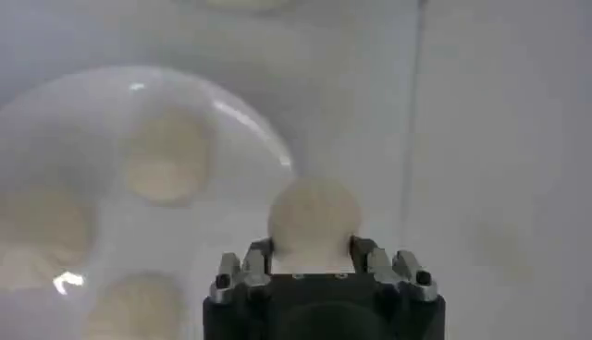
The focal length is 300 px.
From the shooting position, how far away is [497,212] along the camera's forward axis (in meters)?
0.38

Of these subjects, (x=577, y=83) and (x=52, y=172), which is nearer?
(x=52, y=172)

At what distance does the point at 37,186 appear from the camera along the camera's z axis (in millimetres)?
249

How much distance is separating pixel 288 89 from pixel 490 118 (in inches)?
10.41

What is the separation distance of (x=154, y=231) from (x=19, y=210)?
0.10 metres

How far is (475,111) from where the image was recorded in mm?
383

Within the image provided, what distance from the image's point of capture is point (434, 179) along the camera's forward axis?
1.288ft

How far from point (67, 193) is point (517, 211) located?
1.674ft

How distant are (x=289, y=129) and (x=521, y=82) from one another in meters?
0.32

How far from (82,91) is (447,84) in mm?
409

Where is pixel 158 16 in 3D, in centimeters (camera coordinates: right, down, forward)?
(-13.6, -15.5, 29.2)

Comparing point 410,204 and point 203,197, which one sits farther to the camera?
point 410,204

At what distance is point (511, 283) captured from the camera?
388mm

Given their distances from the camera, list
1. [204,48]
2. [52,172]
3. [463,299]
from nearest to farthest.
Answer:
[52,172]
[204,48]
[463,299]

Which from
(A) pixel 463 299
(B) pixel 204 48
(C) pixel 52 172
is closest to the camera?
(C) pixel 52 172

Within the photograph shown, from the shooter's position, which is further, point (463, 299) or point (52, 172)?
point (463, 299)

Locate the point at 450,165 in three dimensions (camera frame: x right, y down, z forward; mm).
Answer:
(195, -11, 385)

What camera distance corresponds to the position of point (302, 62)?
0.35m

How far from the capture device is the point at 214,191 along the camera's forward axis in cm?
30.5

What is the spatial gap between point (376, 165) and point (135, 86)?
0.28 meters

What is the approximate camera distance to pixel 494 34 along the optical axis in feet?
1.26

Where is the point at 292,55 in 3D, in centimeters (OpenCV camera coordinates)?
(-0.6, -13.6, 34.5)

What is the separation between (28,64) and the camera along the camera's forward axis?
252mm
